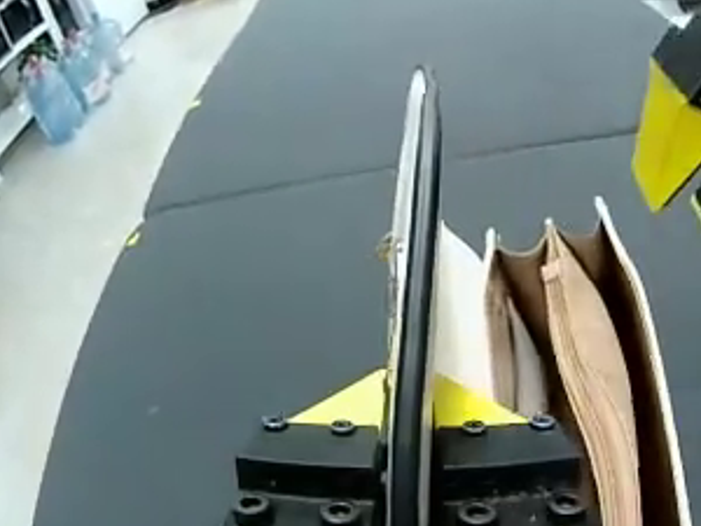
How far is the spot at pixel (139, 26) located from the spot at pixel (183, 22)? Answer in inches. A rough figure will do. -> About 28 inches
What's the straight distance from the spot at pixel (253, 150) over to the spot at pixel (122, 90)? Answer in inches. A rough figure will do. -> About 122 inches
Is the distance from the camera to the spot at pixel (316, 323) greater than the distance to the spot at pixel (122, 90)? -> No
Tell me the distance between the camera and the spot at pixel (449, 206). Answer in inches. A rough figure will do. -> About 16 inches
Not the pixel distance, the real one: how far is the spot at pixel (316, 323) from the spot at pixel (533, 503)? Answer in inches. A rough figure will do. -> About 12 inches
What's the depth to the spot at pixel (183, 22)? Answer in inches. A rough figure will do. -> About 150 inches
